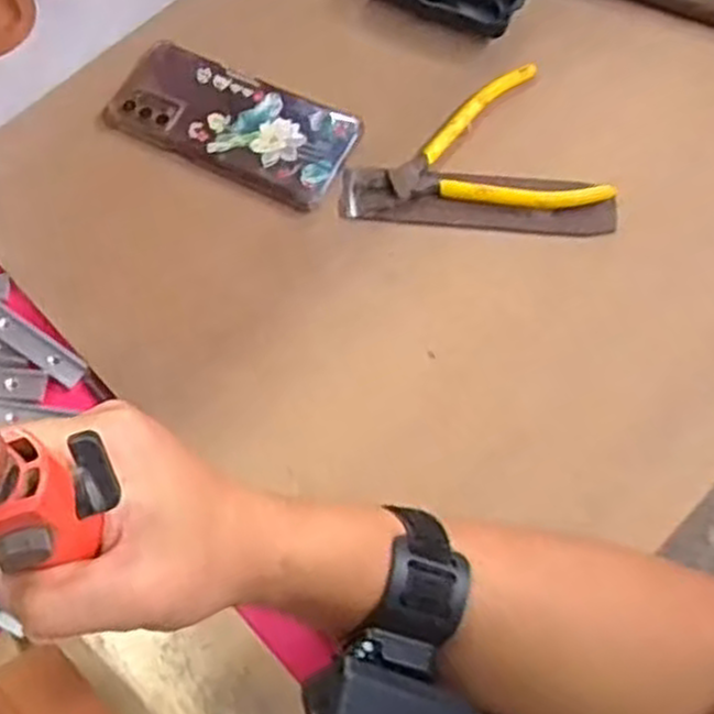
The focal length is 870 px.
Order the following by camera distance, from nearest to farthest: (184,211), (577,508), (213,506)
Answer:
(213,506) < (577,508) < (184,211)

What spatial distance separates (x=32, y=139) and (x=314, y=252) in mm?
210

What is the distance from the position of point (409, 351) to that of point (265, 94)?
20.1 centimetres

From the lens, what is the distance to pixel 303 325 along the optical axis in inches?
20.57

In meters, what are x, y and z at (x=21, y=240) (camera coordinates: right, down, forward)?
(-0.217, -0.076, 0.542)

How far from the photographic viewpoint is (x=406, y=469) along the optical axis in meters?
0.493

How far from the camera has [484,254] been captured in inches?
20.85

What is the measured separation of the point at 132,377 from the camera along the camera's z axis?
1.697 ft

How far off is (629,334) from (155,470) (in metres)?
0.308

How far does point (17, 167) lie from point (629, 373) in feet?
1.339

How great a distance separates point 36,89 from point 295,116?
7.13 inches

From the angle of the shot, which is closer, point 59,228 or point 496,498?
point 496,498

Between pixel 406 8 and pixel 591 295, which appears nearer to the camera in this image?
pixel 591 295

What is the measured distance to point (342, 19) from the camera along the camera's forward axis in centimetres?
59.3

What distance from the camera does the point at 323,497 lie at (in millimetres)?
491

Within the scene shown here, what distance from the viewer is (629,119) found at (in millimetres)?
552

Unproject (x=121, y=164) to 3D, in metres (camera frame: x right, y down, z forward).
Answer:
(-0.155, -0.127, 0.554)

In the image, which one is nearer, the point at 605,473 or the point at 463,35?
the point at 605,473

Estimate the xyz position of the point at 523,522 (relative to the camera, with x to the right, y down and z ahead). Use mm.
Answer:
(89, 89, 487)

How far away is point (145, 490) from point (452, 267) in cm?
26.3

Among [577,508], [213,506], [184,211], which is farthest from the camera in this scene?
[184,211]

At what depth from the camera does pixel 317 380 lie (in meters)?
0.512

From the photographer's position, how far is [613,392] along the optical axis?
20.18 inches
